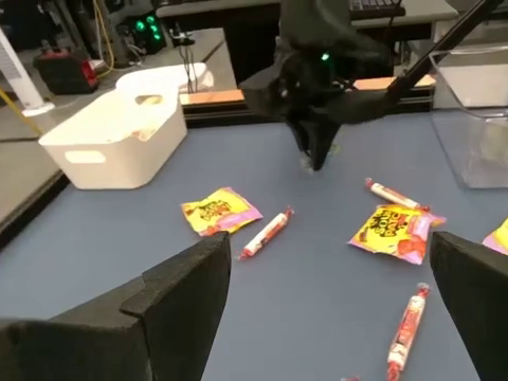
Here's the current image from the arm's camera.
remaining end effector advance to the white bin seen at 110,146 (inches)?
13.4
Would moving the gripper 7.7 inches in its pointing direction leave it still before the yellow packet seen at 223,212?
yes
distance left right from fingers to the yellow packet seen at 223,212 (inches)? Count right as positive.
-4.0
How much lateral travel brings the tool tip in line with the white bin seen at 110,146 (inches)? Count right as positive.
-10.2
